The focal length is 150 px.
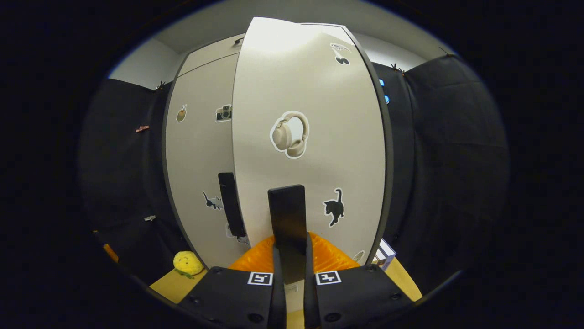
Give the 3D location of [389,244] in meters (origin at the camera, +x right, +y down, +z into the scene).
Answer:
(0.742, 0.665, 0.791)

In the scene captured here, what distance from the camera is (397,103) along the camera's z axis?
0.70 meters

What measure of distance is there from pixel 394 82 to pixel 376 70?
16.2cm

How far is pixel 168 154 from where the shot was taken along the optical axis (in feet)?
0.61

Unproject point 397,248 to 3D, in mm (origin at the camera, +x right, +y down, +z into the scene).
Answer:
(784, 684, 728)

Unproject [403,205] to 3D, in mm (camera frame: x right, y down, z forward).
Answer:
(756, 289, 762)

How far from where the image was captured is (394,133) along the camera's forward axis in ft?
2.38

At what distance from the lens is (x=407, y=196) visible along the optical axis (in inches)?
29.49

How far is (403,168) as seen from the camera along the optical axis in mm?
743

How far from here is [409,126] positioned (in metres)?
0.71

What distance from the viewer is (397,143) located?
0.73 meters

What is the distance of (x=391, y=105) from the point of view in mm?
704

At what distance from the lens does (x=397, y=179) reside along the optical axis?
0.76m
